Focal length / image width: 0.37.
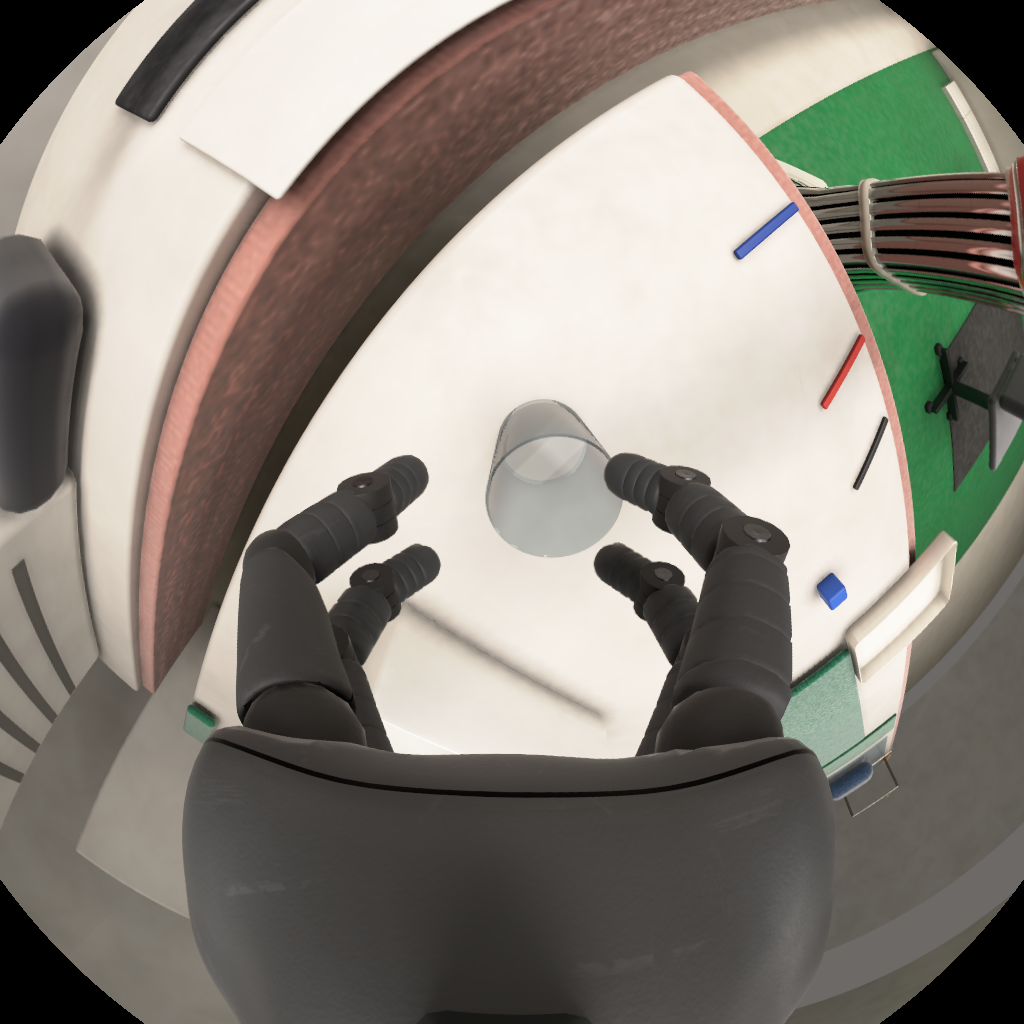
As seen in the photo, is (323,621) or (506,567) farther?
(506,567)

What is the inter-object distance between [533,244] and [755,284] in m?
0.235

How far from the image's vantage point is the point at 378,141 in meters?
0.260

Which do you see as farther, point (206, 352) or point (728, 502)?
point (206, 352)

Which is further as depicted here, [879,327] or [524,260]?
[879,327]

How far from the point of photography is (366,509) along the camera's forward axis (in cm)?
9.6

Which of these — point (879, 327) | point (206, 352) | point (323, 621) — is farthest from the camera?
point (879, 327)

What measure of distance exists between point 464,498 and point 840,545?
590 millimetres

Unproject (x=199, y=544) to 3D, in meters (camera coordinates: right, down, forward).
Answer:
(-0.771, 0.080, 0.713)

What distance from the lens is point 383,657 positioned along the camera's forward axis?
0.401 meters

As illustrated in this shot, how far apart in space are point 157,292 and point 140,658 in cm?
114.8

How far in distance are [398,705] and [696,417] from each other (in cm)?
44.9

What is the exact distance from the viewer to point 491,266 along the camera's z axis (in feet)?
0.977

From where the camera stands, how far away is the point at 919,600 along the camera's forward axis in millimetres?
543

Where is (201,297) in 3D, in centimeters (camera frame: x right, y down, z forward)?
(-37.7, -26.1, 29.9)

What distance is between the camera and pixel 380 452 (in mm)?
388

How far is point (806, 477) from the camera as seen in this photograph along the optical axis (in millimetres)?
397

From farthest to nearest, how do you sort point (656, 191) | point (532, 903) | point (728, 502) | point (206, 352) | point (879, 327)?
1. point (879, 327)
2. point (206, 352)
3. point (656, 191)
4. point (728, 502)
5. point (532, 903)

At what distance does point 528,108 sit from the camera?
0.388 m

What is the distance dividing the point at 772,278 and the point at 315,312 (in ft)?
2.174

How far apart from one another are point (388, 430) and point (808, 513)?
0.557m

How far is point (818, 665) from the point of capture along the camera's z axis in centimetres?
61.7

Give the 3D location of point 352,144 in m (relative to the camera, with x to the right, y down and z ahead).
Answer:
(-0.169, -0.390, 0.241)
